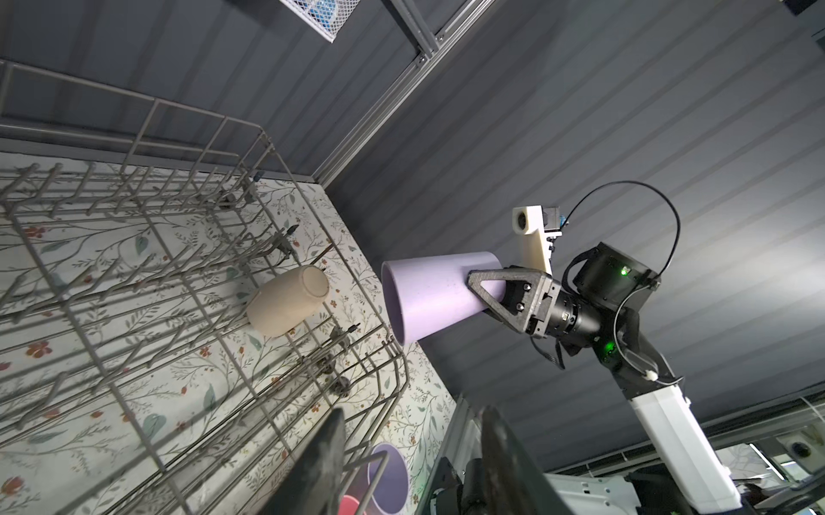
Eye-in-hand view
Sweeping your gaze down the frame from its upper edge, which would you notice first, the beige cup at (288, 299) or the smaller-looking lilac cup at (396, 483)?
The beige cup.

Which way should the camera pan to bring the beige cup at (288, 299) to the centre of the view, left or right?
Left.

